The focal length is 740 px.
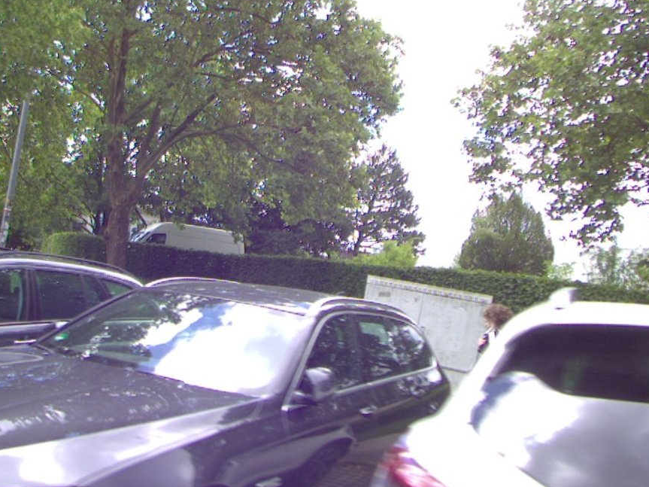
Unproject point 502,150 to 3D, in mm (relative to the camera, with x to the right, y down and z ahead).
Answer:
(3879, -1938, 17162)

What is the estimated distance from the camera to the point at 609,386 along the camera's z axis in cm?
174

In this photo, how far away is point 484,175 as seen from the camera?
1783 centimetres

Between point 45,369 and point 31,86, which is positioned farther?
point 31,86

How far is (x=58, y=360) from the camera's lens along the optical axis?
3773mm

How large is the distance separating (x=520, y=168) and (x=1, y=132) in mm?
21833

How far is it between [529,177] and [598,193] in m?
1.67

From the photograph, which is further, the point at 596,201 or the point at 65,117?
the point at 65,117

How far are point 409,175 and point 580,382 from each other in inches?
2003

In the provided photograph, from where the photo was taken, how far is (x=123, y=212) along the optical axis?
880 inches

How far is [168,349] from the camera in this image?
4921 mm

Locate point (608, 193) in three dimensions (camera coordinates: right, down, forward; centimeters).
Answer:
(498, -82, 1390)

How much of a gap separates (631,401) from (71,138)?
117 feet

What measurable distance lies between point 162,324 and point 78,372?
1478 millimetres

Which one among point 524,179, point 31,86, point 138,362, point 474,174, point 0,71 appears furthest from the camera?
point 474,174

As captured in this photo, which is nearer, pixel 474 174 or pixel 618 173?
pixel 618 173

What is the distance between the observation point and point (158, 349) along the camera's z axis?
4799 mm

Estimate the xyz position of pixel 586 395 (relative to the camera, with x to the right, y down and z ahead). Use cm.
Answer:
(62, 35, 184)

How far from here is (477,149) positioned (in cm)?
1739

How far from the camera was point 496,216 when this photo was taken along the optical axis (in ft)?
114

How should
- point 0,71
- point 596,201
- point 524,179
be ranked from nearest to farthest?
point 0,71 < point 596,201 < point 524,179

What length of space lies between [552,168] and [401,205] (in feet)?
130

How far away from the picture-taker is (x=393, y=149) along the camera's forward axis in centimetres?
5246
